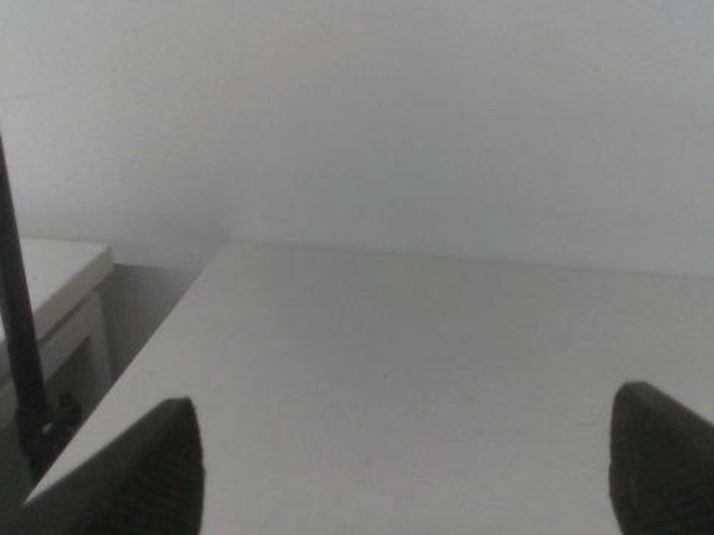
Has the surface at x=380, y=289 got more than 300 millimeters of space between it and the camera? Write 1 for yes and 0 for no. 1
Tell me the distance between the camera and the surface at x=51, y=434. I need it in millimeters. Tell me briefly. About 497 millimeters.
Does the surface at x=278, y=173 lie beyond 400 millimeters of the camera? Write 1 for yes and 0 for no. 1
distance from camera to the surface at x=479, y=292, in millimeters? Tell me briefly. Looks like 595 millimeters.
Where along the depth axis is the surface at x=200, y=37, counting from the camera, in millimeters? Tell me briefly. About 596 millimeters.
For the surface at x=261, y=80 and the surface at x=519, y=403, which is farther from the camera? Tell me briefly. It would be the surface at x=261, y=80.
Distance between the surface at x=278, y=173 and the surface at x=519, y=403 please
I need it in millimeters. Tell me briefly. Around 325 millimeters, point to point.
